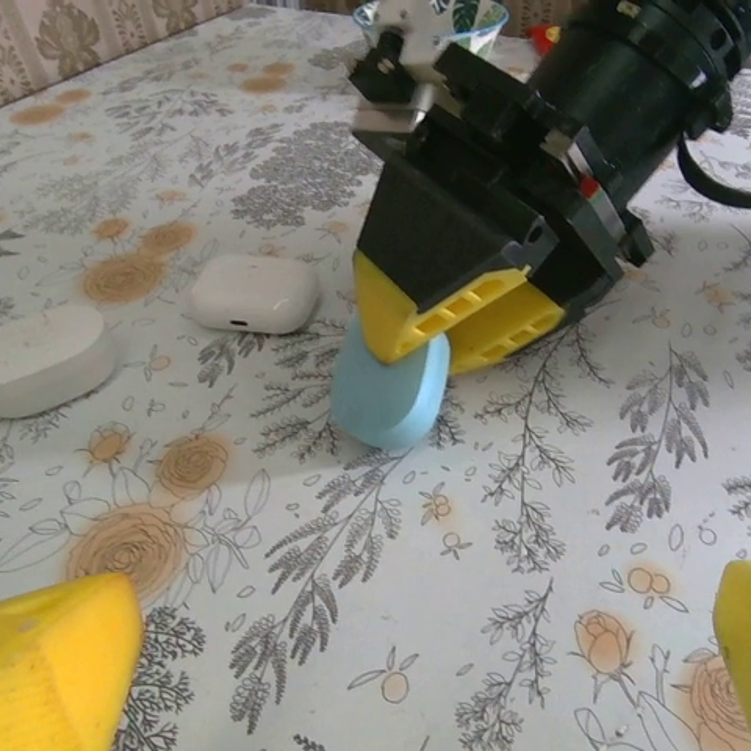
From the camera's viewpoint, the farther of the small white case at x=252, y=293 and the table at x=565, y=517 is the small white case.
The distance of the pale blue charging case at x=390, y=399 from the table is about 76 mm.
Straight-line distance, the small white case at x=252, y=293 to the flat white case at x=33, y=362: 94 mm.
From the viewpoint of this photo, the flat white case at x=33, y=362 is 244 mm away.
